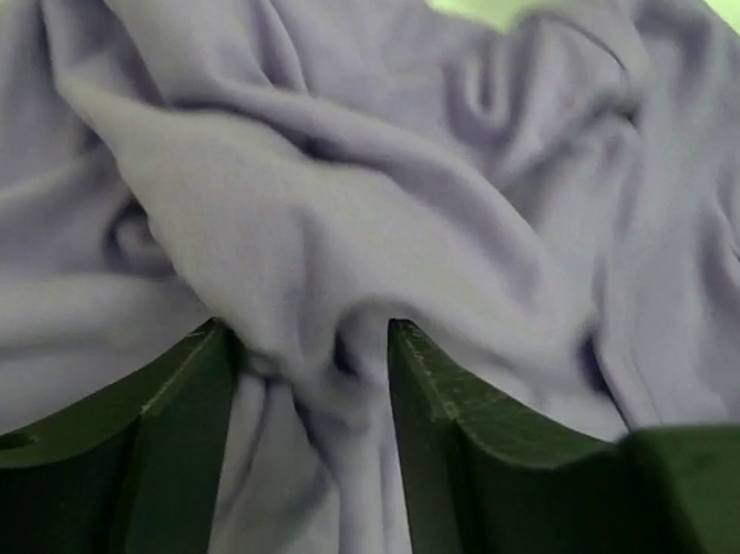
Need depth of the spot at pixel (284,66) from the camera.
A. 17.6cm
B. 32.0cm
A.
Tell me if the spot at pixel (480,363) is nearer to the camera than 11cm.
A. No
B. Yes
A.
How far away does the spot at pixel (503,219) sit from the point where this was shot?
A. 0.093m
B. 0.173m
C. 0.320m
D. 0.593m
B.
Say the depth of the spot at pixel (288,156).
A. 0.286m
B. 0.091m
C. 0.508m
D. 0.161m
D.
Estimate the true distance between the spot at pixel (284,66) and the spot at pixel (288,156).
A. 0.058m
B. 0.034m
B.
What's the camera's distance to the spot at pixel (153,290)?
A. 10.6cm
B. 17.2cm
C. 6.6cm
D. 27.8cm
B.
